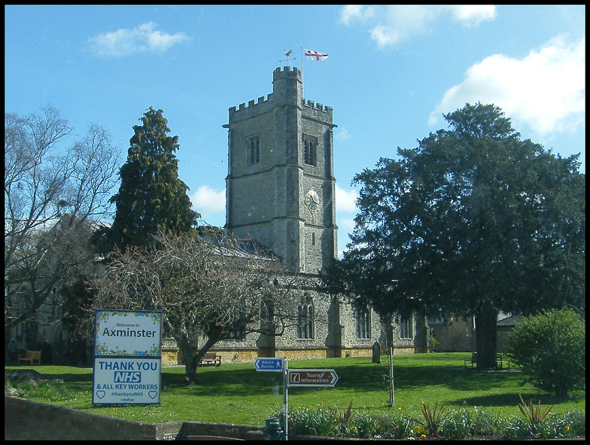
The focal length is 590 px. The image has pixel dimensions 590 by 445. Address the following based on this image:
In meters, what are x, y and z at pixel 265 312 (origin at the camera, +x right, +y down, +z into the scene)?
(-1.26, 3.88, 25.73)

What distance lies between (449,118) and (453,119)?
0.86 feet

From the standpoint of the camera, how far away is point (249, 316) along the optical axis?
23.5 m

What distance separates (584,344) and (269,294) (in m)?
11.9

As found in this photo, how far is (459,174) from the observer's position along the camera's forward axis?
27.1 metres

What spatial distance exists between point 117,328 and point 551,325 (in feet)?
40.7

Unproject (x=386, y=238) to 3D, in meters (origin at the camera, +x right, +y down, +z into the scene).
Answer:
(4.39, 0.76, 28.67)

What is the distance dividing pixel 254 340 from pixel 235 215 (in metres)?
15.4

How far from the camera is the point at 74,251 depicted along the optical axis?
90.3ft

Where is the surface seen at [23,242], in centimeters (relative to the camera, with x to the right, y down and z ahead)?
(-1185, 89, 2600)

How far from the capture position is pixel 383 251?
96.1 feet

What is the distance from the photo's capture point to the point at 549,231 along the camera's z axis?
24578 mm

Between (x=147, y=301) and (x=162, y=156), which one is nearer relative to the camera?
(x=147, y=301)

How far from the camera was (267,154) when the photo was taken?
55.5 meters

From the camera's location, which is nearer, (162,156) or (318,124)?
(162,156)

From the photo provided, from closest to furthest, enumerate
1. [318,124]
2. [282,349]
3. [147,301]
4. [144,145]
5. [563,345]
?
[563,345]
[147,301]
[144,145]
[282,349]
[318,124]

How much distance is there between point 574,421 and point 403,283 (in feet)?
54.0

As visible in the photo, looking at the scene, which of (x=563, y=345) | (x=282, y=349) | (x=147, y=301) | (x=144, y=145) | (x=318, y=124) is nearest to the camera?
(x=563, y=345)

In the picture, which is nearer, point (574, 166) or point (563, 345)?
point (563, 345)

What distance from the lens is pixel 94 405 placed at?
14.8 meters

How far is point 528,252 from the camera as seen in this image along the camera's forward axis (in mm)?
24281

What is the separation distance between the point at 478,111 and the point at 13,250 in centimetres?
2301

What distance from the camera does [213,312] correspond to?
22.7m
